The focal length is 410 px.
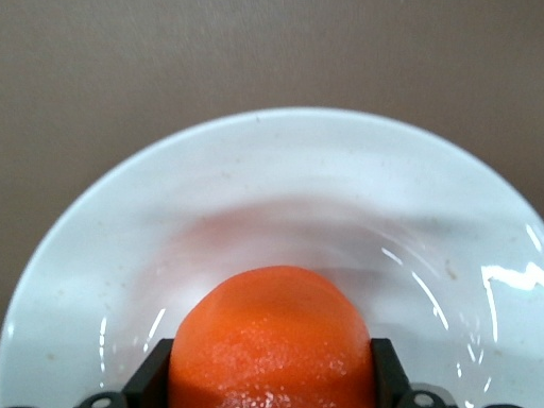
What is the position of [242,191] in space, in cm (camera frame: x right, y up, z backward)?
(-1.1, 0.5, -15.6)

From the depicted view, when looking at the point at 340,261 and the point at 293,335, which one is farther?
the point at 340,261

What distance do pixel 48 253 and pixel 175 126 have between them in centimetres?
6.6

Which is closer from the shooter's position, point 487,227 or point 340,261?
point 487,227

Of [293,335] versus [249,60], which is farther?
[249,60]

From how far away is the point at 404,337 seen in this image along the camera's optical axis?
0.566 ft

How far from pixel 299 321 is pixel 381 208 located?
54 mm

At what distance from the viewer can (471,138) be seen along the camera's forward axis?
16.5 centimetres

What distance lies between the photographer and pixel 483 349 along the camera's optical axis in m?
0.16

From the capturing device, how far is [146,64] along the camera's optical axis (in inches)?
6.41

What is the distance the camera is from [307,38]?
0.16 m

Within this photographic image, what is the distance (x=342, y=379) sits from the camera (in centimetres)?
12.4

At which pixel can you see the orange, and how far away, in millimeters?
[268, 347], 124 millimeters

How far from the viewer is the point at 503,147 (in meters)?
0.17

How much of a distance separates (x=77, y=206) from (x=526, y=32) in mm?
185

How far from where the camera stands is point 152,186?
0.494 ft

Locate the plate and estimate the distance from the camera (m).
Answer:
(308, 184), 0.152 m

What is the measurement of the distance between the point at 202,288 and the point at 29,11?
0.412 ft

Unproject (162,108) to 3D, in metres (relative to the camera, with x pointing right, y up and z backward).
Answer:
(-0.043, 0.038, -0.166)
